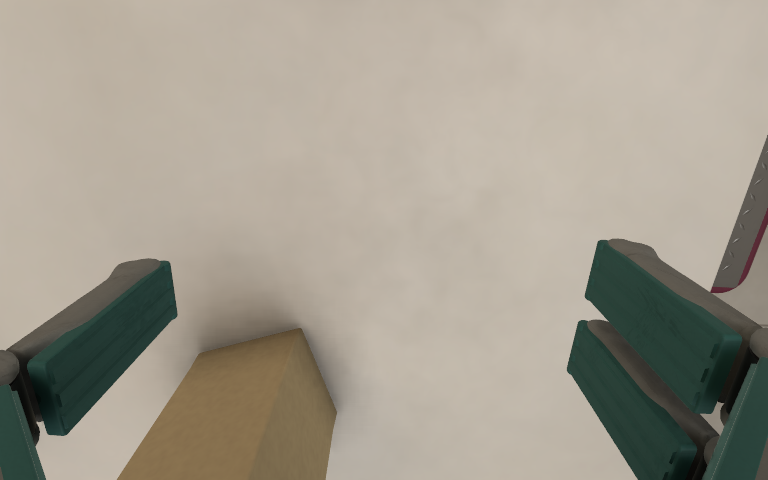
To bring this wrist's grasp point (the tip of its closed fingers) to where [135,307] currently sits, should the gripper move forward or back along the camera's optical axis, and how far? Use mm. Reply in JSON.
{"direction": "back", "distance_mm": 21}

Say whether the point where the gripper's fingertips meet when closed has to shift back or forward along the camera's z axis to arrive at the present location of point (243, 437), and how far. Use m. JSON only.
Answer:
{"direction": "forward", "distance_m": 0.090}

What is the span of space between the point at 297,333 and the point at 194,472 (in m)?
0.108

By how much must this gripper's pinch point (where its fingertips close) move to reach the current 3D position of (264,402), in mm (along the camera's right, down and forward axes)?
(-64, 72, 110)

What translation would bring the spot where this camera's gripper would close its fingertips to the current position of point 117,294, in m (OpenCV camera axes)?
(-0.063, -0.004, -0.024)

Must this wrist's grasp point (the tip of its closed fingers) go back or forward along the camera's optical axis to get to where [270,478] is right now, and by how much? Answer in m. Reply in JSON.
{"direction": "forward", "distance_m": 0.081}

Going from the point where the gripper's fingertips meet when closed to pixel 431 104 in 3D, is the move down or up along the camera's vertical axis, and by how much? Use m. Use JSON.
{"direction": "up", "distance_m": 0.095}

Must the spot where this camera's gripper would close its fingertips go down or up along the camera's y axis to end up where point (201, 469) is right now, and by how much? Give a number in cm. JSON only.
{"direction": "down", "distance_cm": 9.2}

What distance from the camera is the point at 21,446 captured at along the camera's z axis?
0.210 feet

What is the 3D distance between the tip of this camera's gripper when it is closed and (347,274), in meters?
0.163

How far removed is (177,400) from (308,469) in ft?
0.297

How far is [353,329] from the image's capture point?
307mm

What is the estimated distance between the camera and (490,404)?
1.082ft

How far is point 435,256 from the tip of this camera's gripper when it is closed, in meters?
0.160

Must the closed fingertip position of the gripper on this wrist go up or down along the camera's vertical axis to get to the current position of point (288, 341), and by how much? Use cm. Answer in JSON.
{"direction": "down", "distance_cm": 5.1}

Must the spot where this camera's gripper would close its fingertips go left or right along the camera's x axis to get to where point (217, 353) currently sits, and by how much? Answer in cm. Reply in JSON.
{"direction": "left", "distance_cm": 11.5}

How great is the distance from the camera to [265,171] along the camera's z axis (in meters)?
0.266

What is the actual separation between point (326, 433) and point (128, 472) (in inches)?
4.77

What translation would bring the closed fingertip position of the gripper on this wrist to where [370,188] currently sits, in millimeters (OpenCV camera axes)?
(-7, -49, 140)

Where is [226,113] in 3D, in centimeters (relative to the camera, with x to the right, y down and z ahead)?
(-9.2, -7.4, 25.4)
